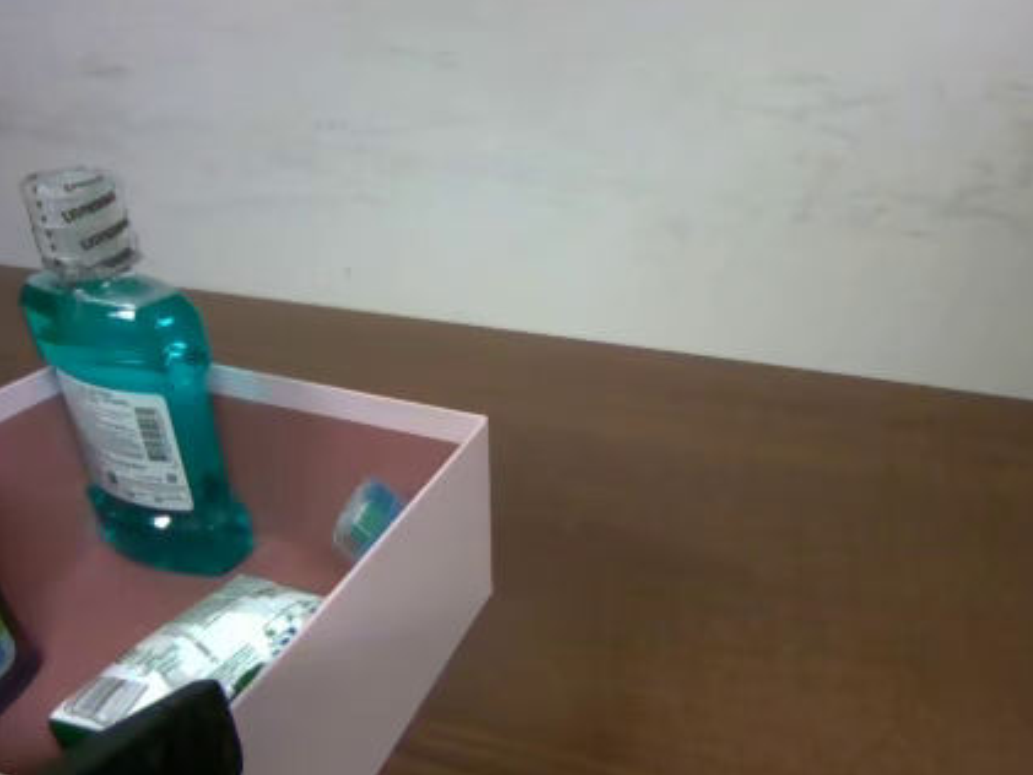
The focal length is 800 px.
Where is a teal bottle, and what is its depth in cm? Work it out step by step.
Location: (116, 324)
Edge pixels: (61, 173), (202, 573)
Size in the image = √((202 - 61)² + (573 - 173)²) = 424 px
Physical size ≈ 17.4 cm
Depth = focal length × physical size / size in the image = 800 × 17.4 / 424 = 32.8 cm
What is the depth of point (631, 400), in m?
0.55
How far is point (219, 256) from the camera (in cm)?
66.7
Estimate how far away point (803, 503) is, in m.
0.45
